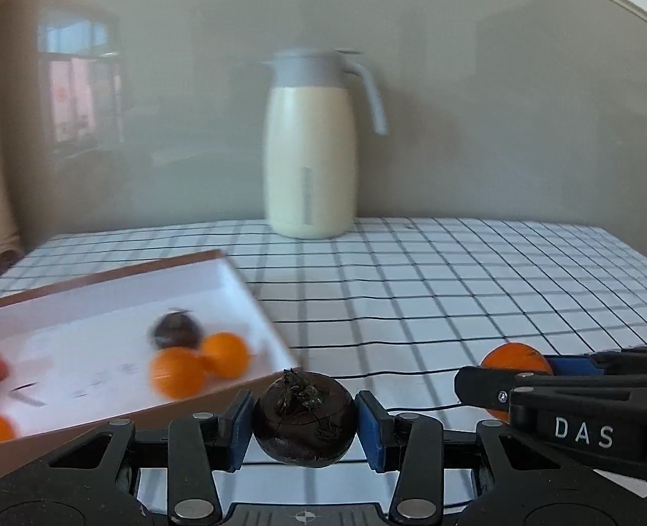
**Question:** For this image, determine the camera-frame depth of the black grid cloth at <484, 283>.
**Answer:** 43.0 centimeters

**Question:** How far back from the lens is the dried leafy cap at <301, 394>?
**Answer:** 12.6 centimeters

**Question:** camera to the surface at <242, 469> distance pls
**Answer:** 19.8 centimeters

